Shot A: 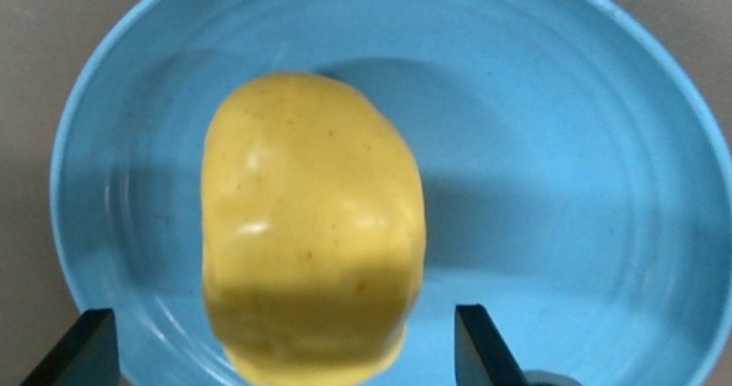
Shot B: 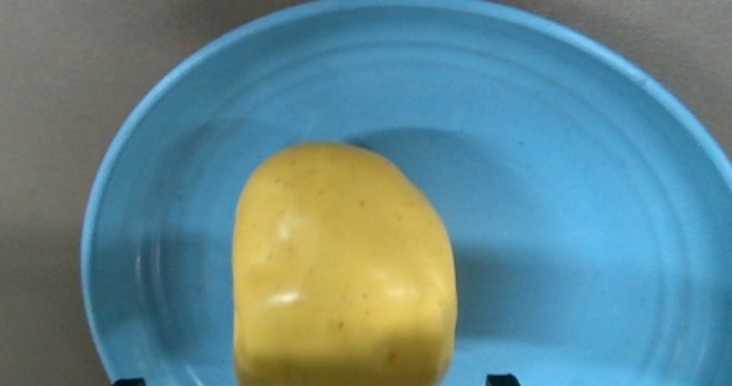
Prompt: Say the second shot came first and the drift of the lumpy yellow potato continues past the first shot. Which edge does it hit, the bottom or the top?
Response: the top

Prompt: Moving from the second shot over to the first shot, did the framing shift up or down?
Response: down

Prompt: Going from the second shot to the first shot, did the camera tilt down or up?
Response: down

